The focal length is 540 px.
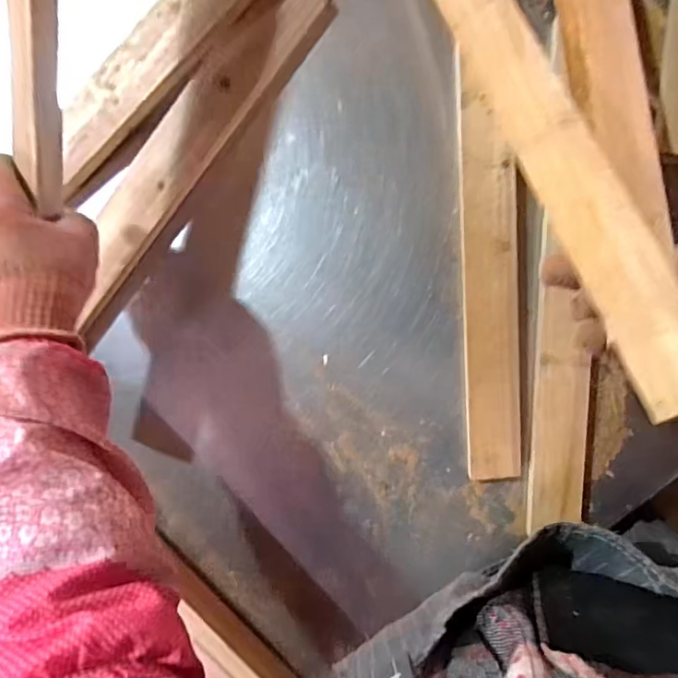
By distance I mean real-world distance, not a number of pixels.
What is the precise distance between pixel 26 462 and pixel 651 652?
0.331 metres

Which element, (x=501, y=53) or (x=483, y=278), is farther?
(x=483, y=278)

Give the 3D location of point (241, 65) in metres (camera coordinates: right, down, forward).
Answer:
(-0.084, -0.245, 0.530)

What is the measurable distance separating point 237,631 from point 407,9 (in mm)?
624

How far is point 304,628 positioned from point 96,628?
0.324 metres

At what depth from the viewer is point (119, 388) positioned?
560 millimetres

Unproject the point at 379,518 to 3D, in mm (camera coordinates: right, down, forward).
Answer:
(43, 182, 532)

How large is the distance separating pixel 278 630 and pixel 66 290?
14.98 inches

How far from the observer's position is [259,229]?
0.547 meters

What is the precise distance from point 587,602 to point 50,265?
0.377 meters

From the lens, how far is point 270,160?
1.773 feet

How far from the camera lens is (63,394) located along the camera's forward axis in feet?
1.155

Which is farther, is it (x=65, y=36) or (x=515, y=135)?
(x=65, y=36)

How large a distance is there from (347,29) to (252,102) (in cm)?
11.3

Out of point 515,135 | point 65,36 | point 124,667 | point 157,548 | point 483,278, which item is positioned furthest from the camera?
point 65,36

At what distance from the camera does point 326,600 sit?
20.90 inches

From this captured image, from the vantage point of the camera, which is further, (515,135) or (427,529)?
(427,529)

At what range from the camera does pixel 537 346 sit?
1.664 feet

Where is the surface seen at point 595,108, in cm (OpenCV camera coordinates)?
(18.7, -16.5, 38.8)

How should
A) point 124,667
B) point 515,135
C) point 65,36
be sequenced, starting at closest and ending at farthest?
1. point 124,667
2. point 515,135
3. point 65,36

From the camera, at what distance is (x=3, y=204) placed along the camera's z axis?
0.392 metres

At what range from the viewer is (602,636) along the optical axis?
213 millimetres

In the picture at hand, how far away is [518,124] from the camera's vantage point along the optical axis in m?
0.401
